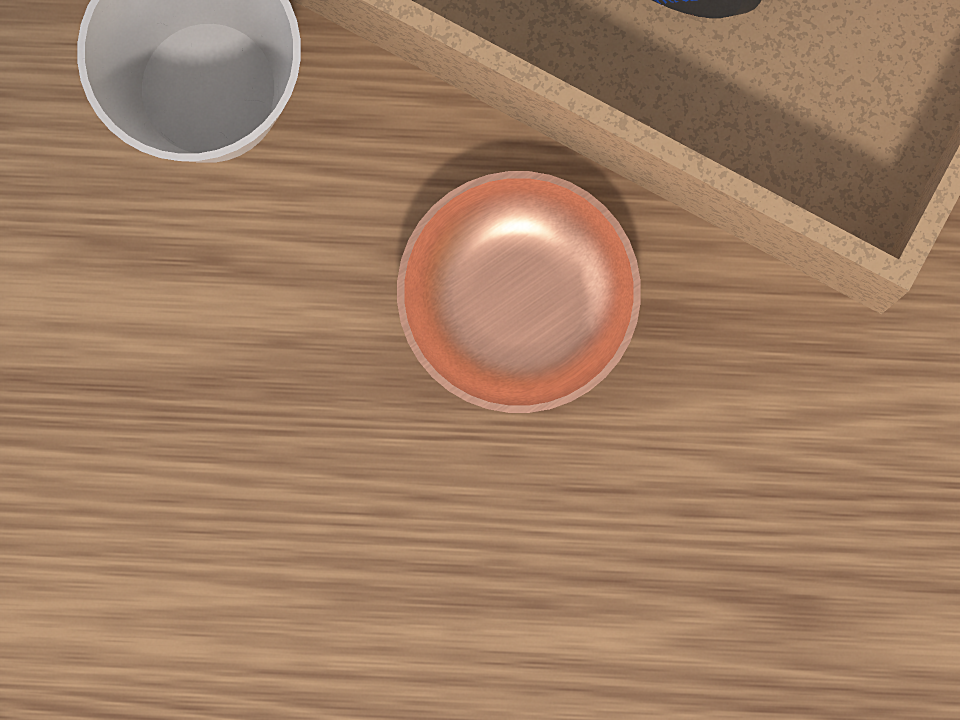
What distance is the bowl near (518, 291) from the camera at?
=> It's 113.6 centimeters away.
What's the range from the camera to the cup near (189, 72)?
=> Depth: 114.6 centimeters.
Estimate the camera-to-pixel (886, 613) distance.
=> Maybe 112.5 centimeters.
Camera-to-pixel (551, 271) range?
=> Close to 113.7 centimeters.
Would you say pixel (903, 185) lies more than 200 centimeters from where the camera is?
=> no
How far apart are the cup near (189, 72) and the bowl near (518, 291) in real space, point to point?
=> About 16.9 centimeters apart.
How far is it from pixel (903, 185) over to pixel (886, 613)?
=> About 18.1 centimeters.
